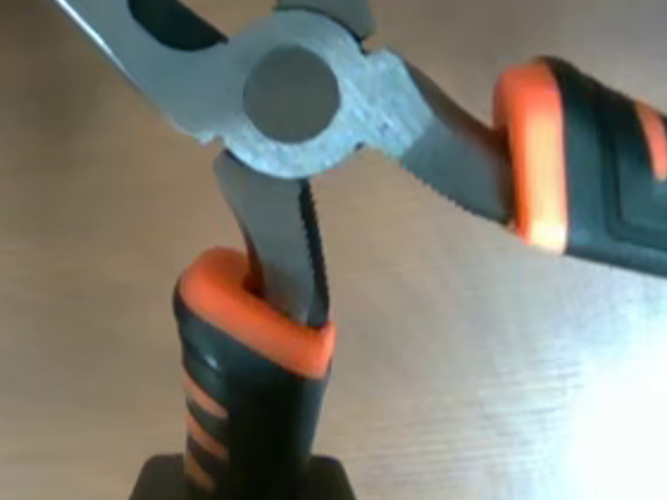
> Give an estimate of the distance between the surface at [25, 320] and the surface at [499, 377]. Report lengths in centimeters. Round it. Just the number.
12
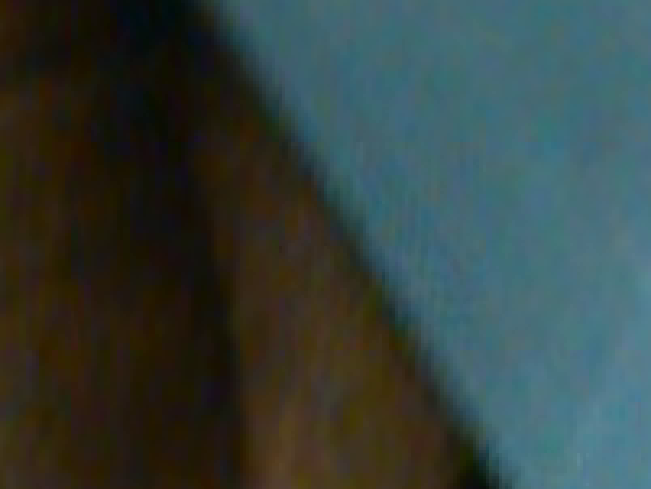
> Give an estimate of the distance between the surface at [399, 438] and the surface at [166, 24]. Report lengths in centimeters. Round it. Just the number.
6
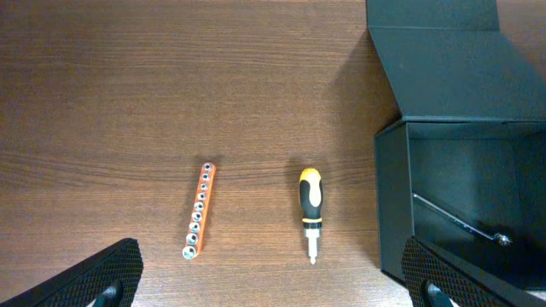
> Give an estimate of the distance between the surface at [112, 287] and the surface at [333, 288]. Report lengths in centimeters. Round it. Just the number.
33
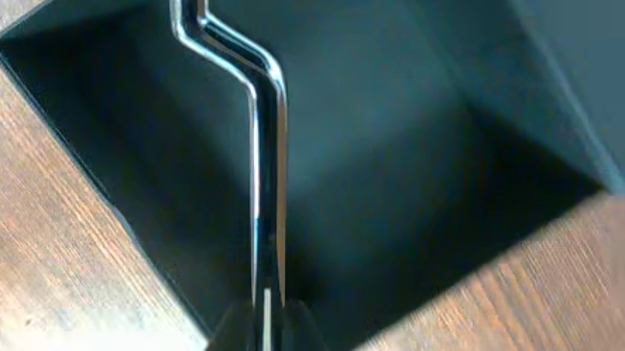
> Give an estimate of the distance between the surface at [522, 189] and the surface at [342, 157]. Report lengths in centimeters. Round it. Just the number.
10
